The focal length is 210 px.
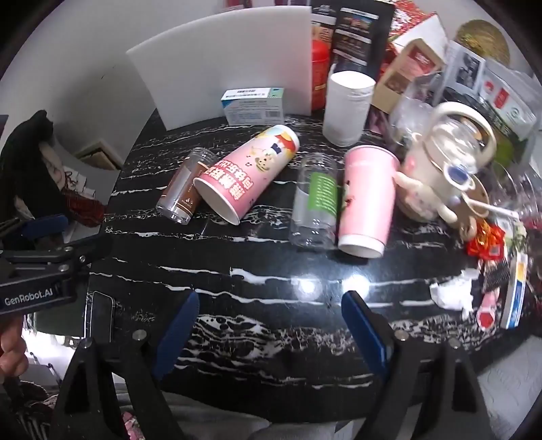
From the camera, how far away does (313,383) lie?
22.1 cm

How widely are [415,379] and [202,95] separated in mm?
505

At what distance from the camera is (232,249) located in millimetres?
303

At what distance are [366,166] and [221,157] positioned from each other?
262 millimetres

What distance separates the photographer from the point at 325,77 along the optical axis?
317mm

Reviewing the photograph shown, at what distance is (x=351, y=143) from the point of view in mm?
345

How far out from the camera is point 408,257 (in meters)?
0.27

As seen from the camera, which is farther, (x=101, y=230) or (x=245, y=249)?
(x=101, y=230)

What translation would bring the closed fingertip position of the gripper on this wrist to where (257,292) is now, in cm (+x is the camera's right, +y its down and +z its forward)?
(-1.7, 4.3, 14.7)

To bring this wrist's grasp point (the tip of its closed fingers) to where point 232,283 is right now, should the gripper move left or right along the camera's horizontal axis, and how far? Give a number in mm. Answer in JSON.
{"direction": "left", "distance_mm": 54}

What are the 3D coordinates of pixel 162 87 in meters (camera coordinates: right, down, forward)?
(-0.231, -0.315, 0.322)

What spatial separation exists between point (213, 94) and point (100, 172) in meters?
0.81

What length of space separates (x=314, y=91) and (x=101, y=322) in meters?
0.61

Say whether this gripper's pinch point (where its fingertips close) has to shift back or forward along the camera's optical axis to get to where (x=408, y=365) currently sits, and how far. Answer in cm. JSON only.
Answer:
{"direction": "back", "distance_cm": 7.7}

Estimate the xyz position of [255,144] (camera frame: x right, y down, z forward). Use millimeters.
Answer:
(-20, -127, 279)

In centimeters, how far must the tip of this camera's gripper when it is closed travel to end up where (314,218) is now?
14.1

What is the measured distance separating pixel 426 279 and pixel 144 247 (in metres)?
0.47

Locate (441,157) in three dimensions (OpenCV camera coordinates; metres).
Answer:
(0.197, -0.088, 0.166)

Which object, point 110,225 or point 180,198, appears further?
point 110,225

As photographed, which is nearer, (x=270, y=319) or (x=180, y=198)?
(x=270, y=319)

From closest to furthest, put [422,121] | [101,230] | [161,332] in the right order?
[161,332], [422,121], [101,230]

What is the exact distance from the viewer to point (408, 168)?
22.1 cm

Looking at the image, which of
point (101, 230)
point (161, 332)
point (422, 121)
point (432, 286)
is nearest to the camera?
point (161, 332)

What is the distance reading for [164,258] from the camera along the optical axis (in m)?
0.31

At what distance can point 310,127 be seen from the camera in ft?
1.24

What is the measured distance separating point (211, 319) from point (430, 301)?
33.0 centimetres

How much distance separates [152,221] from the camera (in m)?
0.34
